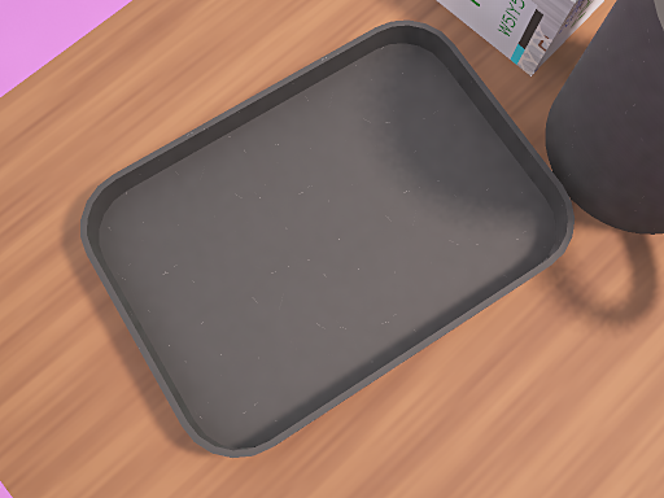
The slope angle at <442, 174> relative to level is 0 degrees.
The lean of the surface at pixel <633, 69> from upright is 2 degrees.
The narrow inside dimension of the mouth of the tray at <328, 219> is 11.5 centimeters.
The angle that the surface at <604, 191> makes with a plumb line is 2 degrees.
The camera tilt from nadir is 15 degrees.
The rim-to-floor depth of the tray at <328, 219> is 1.3 centimeters.
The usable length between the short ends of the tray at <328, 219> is 16.4 centimeters.
